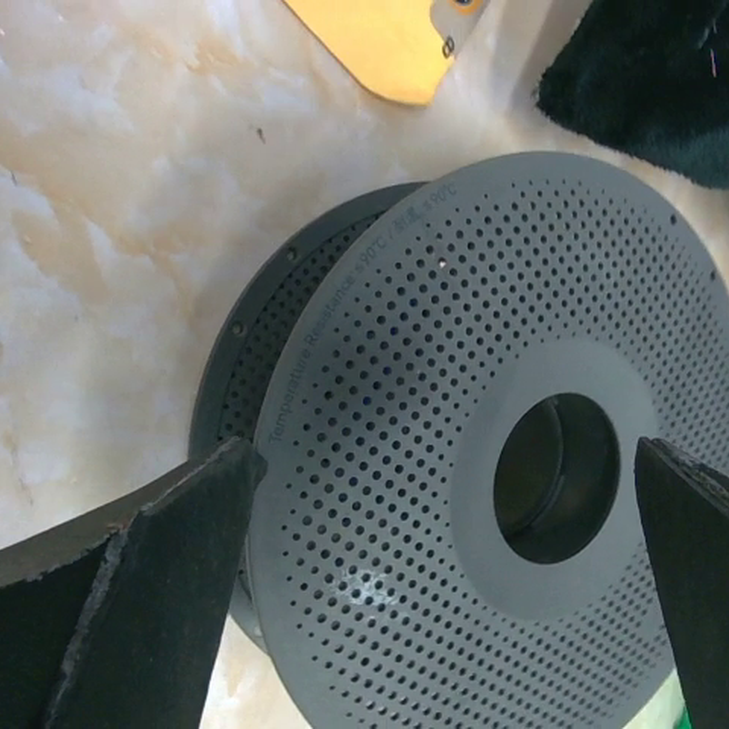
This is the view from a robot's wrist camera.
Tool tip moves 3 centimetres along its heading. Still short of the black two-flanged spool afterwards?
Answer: Yes.
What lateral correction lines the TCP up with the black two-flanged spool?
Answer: 1.0 centimetres right.
